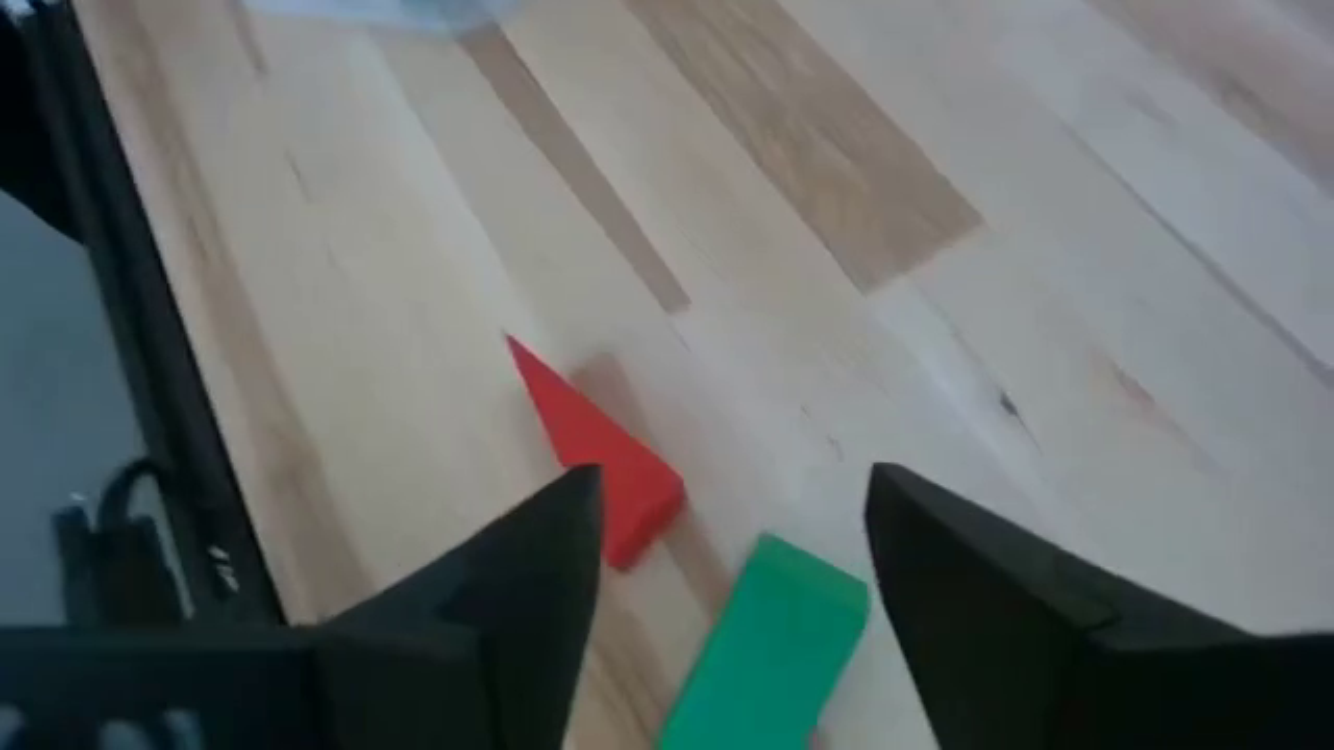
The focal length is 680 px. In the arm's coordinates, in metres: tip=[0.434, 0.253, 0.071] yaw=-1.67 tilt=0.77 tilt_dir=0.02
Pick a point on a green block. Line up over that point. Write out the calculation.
Green block: at (776, 655)
Where the gripper would land: (745, 547)
Error right in the picture ≈ 0.005 m
Error up in the picture ≈ -0.025 m
Picture right, in the arm's axes = (cos(yaw), sin(yaw)) = (cos(-1.67), sin(-1.67)) = (-0.099, -0.995)
Picture up, in the arm's axes = (-sin(yaw), cos(yaw)) = (0.995, -0.099)
Move = error right * picture right + error up * picture up = 0.005 * (-0.099, -0.995) + (-0.025) * (0.995, -0.099) = (-0.025, -0.003) m
Goal = tip + move = (0.434, 0.253) + (-0.025, -0.003) = (0.409, 0.250) m
Length of the move = sqrt((-0.025)^2 + (-0.003)^2) = 0.025 m
Lined up already (within 0.02 m)? 0.025 >= 0.02, so no
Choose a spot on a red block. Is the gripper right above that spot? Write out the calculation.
Red block: at (590, 440)
Where the gripper would land: (745, 547)
Error right in the picture ≈ -0.034 m
Error up in the picture ≈ 0.021 m
Picture right, in the arm's axes = (cos(yaw), sin(yaw)) = (cos(-1.67), sin(-1.67)) = (-0.099, -0.995)
Picture up, in the arm's axes = (-sin(yaw), cos(yaw)) = (0.995, -0.099)
Move = error right * picture right + error up * picture up = -0.034 * (-0.099, -0.995) + 0.021 * (0.995, -0.099) = (0.024, 0.032) m
Goal = tip + move = (0.434, 0.253) + (0.024, 0.032) = (0.458, 0.285) m
Length of the move = sqrt(0.024^2 + 0.032^2) = 0.040 m
Lined up (within 0.02 m)? 0.040 >= 0.02, so no
